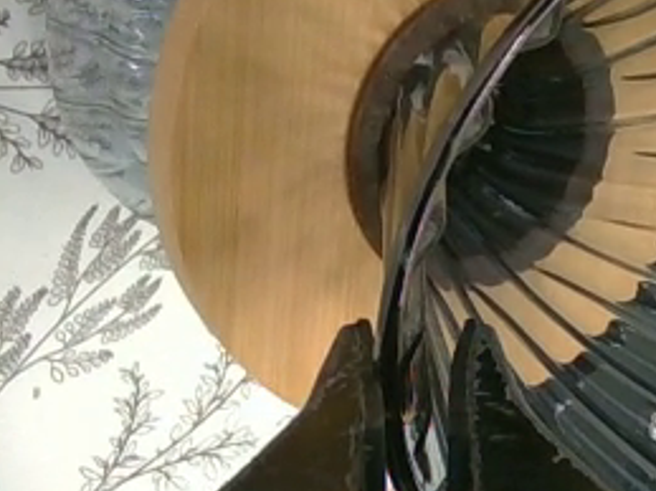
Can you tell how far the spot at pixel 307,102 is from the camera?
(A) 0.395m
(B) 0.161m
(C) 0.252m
B
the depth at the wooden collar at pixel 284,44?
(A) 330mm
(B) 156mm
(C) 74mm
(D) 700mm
B
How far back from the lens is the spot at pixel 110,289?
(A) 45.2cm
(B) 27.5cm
B
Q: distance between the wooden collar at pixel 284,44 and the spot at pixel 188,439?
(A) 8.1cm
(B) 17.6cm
B
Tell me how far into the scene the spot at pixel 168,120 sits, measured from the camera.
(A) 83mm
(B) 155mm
B
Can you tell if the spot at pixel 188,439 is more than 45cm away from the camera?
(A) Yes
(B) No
B
